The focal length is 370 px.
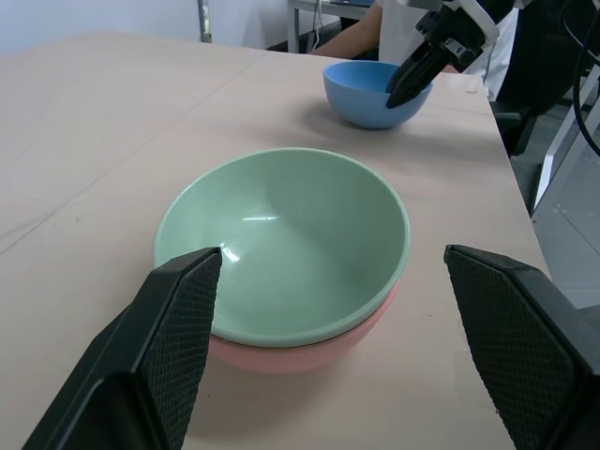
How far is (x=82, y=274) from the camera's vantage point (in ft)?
0.88

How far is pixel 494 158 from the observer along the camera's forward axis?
42.9 cm

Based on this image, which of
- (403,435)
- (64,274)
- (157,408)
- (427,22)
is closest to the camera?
(157,408)

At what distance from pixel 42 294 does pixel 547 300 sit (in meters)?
0.30

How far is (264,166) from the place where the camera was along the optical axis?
26.6 cm

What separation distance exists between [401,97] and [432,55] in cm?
5.4

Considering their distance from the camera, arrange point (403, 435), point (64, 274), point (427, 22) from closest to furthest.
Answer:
point (403, 435)
point (64, 274)
point (427, 22)

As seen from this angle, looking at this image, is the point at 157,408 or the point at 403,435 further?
the point at 403,435

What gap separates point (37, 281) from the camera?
0.867 feet

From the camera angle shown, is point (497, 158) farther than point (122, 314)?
Yes

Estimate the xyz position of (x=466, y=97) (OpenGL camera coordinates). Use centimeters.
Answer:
(27.1, 21.1, -59.7)

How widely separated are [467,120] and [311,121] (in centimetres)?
22.2

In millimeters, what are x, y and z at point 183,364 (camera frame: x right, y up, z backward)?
(-23, -27, -72)

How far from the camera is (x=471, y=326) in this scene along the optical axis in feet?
0.29

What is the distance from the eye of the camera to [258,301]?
232 millimetres

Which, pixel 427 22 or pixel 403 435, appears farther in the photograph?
pixel 427 22

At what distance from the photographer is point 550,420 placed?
0.201 feet

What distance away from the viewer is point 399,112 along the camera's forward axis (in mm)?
441

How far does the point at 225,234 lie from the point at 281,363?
0.11 m

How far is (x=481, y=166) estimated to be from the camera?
0.41 m

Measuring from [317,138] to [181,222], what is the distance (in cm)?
26.8

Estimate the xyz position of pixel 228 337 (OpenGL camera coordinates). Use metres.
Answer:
(-0.031, -0.048, -0.159)

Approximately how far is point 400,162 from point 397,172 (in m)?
0.02
